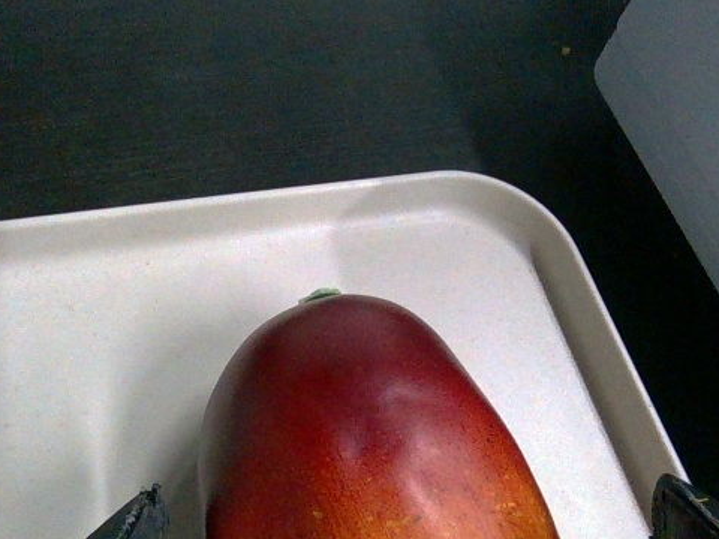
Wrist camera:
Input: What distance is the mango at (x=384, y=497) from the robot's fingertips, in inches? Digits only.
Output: 0.5
